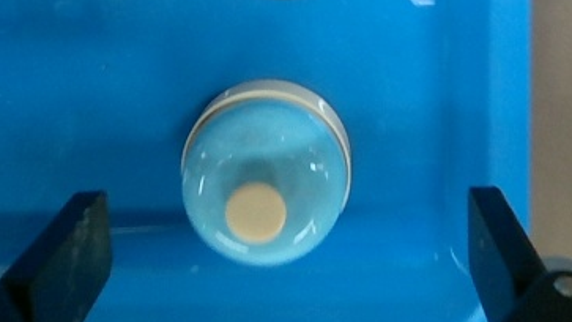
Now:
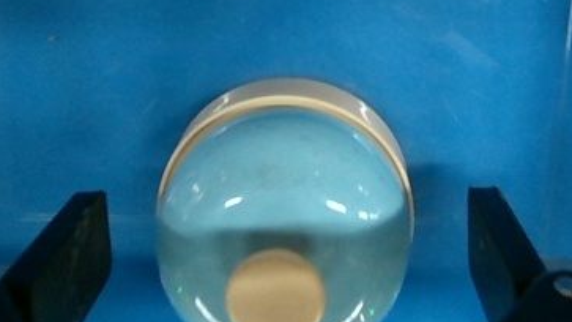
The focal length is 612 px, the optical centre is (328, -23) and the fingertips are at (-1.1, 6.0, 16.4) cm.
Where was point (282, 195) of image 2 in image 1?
[256, 150]
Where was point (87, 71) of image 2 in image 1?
[129, 88]
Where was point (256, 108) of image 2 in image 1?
[238, 100]
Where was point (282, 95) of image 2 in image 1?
[256, 91]
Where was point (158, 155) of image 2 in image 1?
[180, 141]
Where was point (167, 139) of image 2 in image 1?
[186, 130]
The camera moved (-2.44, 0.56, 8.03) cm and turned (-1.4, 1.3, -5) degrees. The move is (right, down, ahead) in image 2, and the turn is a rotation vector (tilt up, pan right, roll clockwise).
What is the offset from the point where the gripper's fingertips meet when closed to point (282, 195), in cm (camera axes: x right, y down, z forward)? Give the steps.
Match in image 1: (256, 150)
Lens distortion: small
Corrected for the turn = (256, 150) rotated by (1.4, -1.3, 5) degrees = (228, 127)
Disparity in y = 127 - 195 = -68 px
Pixels from centre = 127 - (-23) = 150 px
Depth = (focal length * move down - pixels from centre * move ahead) / disparity = (612 * 0.56 - 150 * 8.03) / (-68) = (342.72 - 1204.5) / (-68) = -861.78 / (-68) = 12.7 cm
Right of the camera = (x - centre x) * depth / focal length = (282 - 328) * 12.7 / 612 = -1.0 cm
Down from the camera = (y - centre y) * depth / focal length = (195 - (-23)) * 12.7 / 612 = 4.5 cm
From the fingertips = (right, down, depth) - fingertips = (-1.0, 4.5, 12.7) - (-1.1, 6.0, 16.4) = (0.1, -1.5, -3.7) cm
Would closing now pinch that exact spot? no
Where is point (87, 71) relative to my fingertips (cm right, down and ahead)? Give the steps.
Match in image 1: (129, 88)
Lens distortion: small
Corrected for the turn = (129, 88) rotated by (1.4, -1.3, 5) degrees = (106, 55)
Disparity in x = 106 - 87 = 19 px
Pixels from centre = 106 - 328 = -222 px
Depth = (focal length * move right - pixels from centre * move ahead) / disparity = (612 * (-2.44) - (-222) * 8.03) / 19 = (-1493.28 - (-1782.66)) / 19 = 289.38 / 19 = 15.2 cm
Right of the camera = (x - centre x) * depth / focal length = (87 - 328) * 15.2 / 612 = -6.0 cm
Down from the camera = (y - centre y) * depth / focal length = (71 - (-23)) * 15.2 / 612 = 2.3 cm
From the fingertips = (right, down, depth) - fingertips = (-6.0, 2.3, 15.2) - (-1.1, 6.0, 16.4) = (-4.9, -3.7, -1.2) cm
Would closing now pinch that exact spot? no
